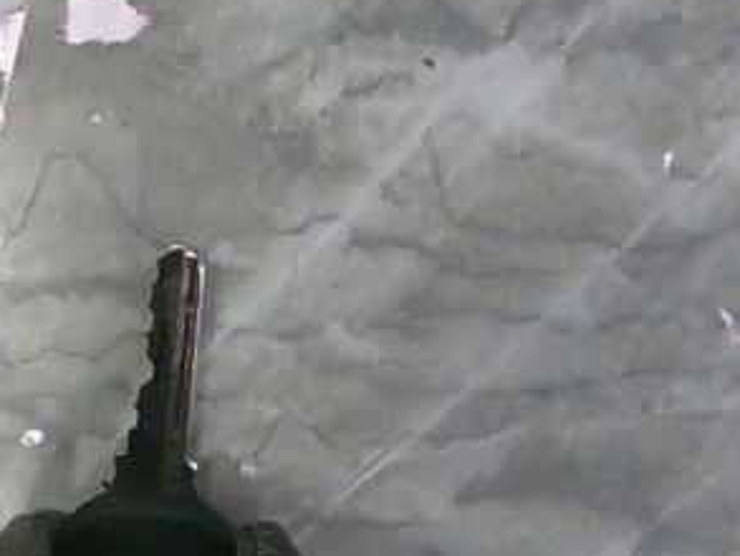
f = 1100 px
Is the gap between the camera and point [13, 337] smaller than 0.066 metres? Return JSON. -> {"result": false}
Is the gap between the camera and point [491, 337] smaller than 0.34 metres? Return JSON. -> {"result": true}
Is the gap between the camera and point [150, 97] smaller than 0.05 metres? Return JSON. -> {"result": false}
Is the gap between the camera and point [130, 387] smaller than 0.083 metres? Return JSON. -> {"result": false}
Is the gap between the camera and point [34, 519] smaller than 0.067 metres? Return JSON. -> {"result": false}
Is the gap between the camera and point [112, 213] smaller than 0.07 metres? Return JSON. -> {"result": false}
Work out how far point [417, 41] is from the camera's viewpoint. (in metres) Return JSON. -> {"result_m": 0.128}
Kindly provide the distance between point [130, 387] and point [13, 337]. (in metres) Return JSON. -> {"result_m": 0.016}
